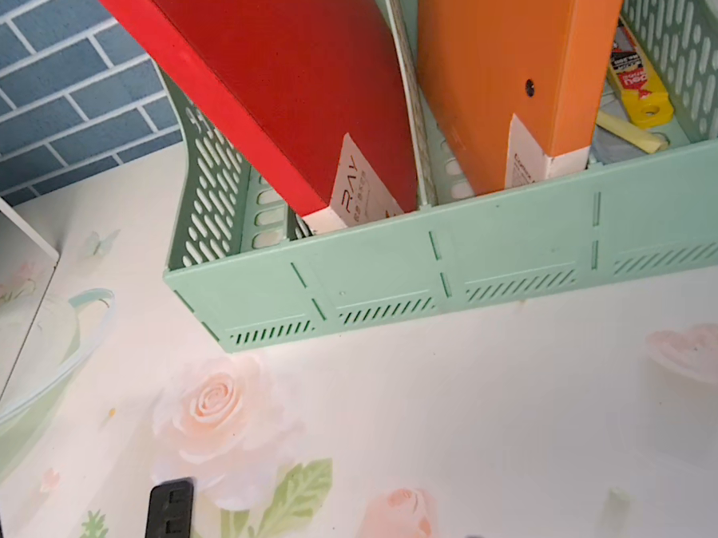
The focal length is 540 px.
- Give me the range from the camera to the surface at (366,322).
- 365mm.
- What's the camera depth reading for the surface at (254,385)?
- 370mm.
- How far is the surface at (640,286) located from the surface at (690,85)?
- 125mm.
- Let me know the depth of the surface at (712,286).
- 327mm.
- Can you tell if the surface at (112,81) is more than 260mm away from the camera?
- Yes.
